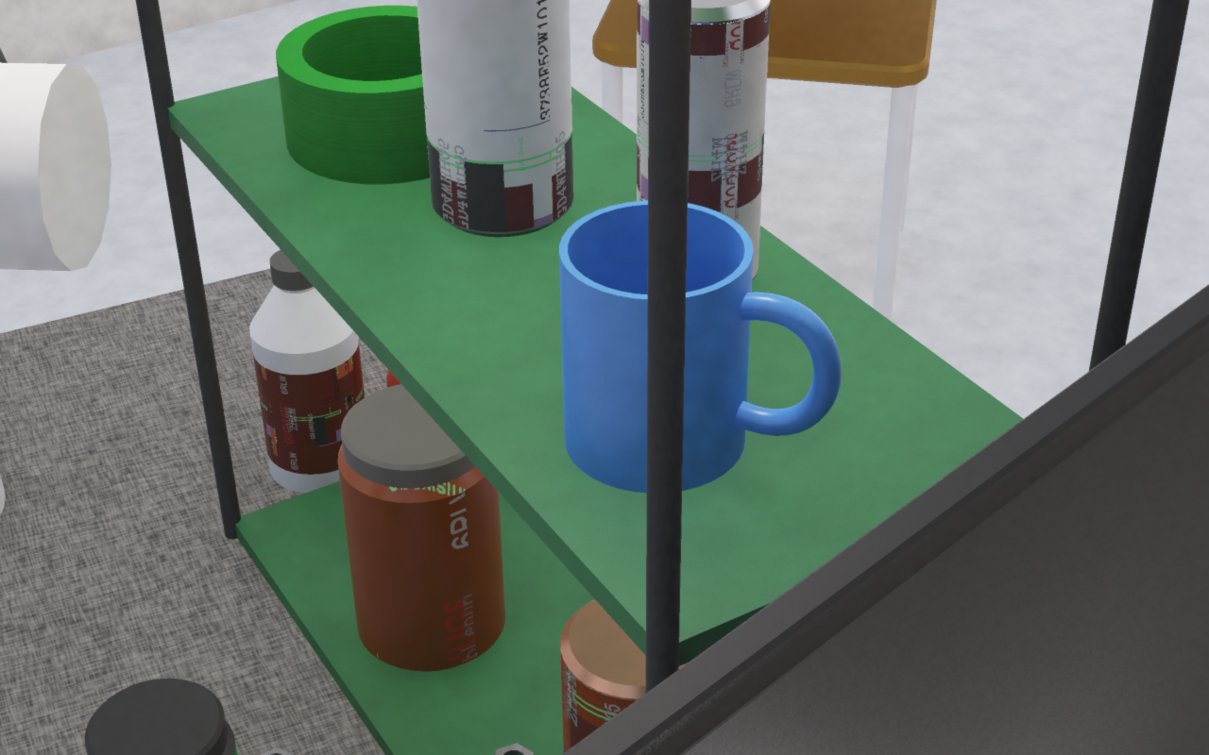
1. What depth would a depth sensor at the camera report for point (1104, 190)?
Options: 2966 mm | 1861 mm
2966 mm
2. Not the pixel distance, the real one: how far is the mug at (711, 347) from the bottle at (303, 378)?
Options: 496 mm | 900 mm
496 mm
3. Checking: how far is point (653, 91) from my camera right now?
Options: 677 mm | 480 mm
480 mm
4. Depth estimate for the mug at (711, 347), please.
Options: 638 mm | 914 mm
638 mm
